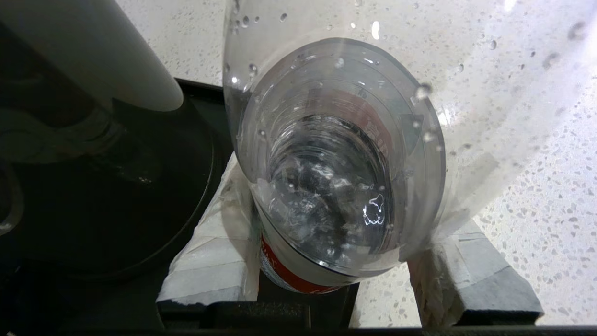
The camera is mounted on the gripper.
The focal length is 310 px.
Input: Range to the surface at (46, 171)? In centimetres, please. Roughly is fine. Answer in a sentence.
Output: In camera coordinates, the surface at (46, 171) has a depth of 13 centimetres.
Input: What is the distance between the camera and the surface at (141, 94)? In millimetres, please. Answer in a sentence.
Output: The surface at (141, 94) appears at a camera distance of 157 millimetres.
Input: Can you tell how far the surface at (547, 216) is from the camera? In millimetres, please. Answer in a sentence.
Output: The distance between the lens and the surface at (547, 216) is 181 millimetres.
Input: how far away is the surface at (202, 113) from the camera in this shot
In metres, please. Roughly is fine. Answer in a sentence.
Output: The range from the camera to the surface at (202, 113) is 0.25 metres.
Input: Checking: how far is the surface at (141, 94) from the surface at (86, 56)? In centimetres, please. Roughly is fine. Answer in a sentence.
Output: The distance separating the surface at (141, 94) and the surface at (86, 56) is roughly 3 centimetres.
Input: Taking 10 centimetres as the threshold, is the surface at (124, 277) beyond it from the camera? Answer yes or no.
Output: Yes.
